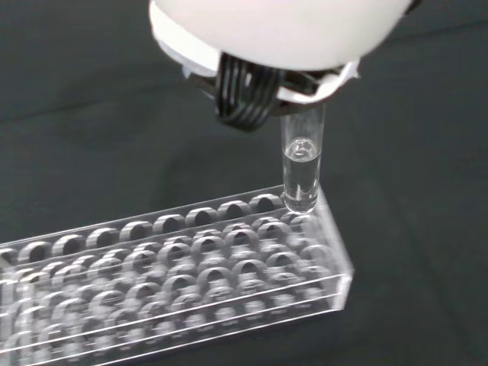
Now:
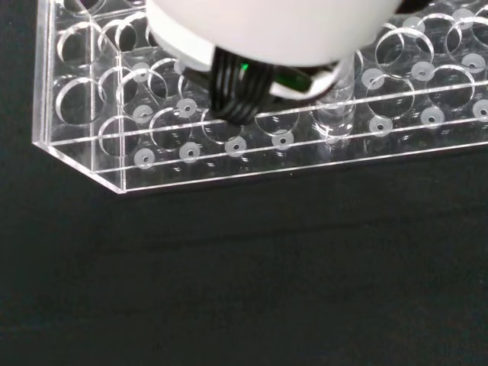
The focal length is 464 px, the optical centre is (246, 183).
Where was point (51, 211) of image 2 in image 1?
out of view
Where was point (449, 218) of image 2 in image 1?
out of view
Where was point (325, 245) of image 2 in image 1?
out of view
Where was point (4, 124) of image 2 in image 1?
out of view
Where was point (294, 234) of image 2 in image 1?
out of view
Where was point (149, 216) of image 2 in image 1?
out of view
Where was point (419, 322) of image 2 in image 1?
out of view
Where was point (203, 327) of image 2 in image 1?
out of view
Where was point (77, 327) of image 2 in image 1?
out of view
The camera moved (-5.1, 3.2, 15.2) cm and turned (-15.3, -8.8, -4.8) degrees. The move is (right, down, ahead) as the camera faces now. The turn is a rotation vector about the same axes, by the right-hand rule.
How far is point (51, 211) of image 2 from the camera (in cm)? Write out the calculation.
Match in image 1: out of view, so can't triangulate
Depth ≈ 24.6 cm
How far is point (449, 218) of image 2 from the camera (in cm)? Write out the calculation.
Match in image 1: out of view, so can't triangulate
Depth ≈ 21.6 cm
